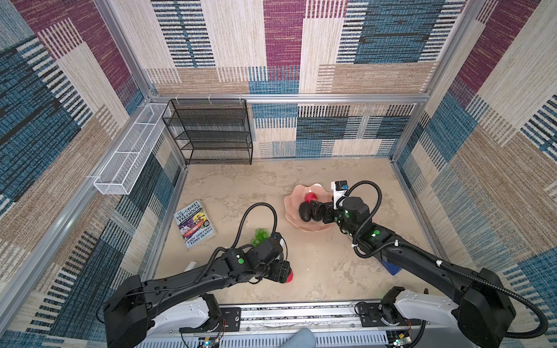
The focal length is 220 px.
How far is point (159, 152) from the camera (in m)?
1.043
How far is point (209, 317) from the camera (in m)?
0.628
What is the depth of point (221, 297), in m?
0.798
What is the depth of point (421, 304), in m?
0.564
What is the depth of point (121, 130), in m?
0.790
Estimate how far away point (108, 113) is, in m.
0.738
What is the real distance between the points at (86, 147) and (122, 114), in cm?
21.5
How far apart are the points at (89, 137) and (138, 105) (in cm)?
30.0
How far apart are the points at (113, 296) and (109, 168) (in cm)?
41.8
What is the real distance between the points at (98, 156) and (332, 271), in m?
0.897
